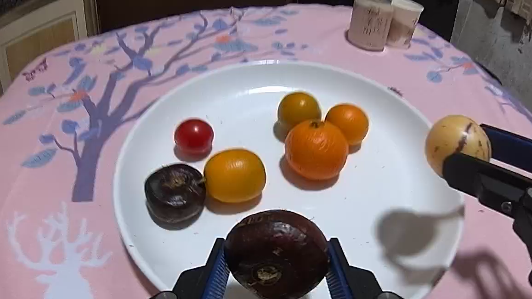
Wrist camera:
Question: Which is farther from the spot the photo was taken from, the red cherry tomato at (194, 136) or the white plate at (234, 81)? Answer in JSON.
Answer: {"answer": "white plate"}

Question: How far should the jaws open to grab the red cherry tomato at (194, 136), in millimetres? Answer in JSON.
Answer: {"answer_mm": 30}

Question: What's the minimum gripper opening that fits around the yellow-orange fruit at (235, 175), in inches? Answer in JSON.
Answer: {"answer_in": 1.5}

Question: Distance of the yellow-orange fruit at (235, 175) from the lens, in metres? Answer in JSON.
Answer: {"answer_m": 0.174}

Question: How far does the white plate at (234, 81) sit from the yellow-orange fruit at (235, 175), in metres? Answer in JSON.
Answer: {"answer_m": 0.131}

